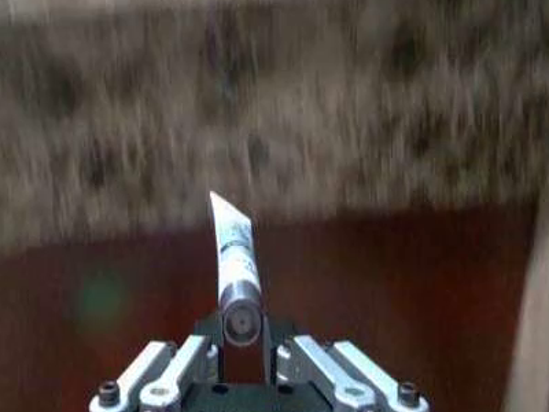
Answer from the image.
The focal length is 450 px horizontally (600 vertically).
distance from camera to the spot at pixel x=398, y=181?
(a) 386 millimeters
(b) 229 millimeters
a

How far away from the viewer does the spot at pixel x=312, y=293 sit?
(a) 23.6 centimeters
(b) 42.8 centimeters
b

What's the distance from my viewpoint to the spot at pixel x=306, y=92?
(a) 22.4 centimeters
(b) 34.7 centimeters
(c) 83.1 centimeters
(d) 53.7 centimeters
b

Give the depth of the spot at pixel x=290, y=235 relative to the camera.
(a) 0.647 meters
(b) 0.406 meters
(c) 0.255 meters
b

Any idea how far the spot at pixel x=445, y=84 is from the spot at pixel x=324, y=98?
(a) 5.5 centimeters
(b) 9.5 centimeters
b

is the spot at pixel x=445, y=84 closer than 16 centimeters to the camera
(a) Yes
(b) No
b

